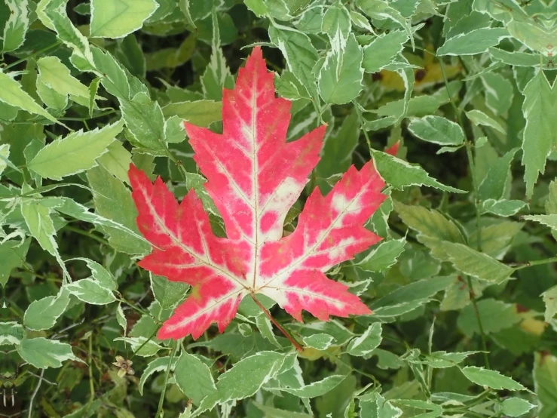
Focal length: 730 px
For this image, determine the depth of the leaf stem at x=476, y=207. Approximately 29.8 centimetres.
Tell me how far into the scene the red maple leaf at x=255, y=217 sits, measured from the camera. Approximately 24.3 centimetres.
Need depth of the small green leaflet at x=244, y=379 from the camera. Approximately 25.7 centimetres.
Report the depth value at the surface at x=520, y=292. Approximately 38.9 centimetres.
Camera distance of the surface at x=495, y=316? Approximately 34.6 centimetres.
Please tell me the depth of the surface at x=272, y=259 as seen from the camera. Approximately 24.9 centimetres.
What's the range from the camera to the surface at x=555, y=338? Approximately 38.9 centimetres.
